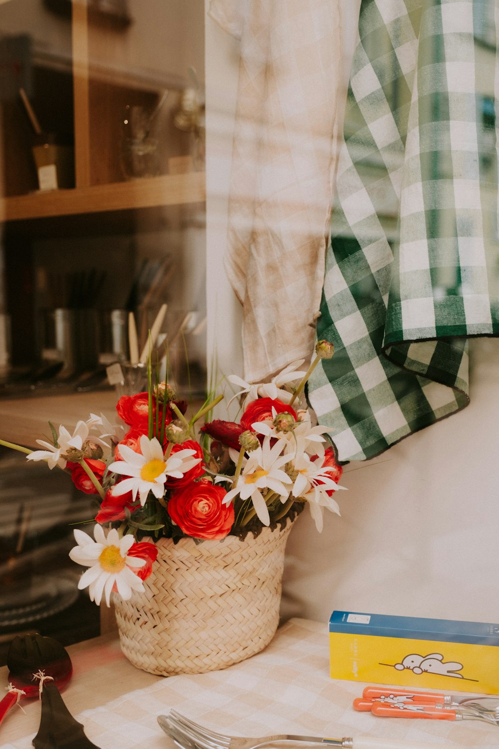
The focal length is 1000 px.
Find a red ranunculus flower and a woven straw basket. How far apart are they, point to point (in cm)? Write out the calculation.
Red ranunculus flower: pixel (141, 410), depth ~ 81.2 cm
Woven straw basket: pixel (204, 603), depth ~ 81.8 cm
Difference in the image plane ~ 16.6 cm
Depth difference = 81.8 - 81.2 = 0.6 cm
Distance = sqrt(difference in the image plane**2 + depth difference**2) = sqrt(16.6**2 + 0.6**2) = 16.6 cm
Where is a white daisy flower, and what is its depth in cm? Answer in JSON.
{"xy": [149, 468], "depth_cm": 75.7}
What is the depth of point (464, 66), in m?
0.741
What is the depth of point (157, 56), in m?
1.131
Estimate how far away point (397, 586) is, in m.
0.902
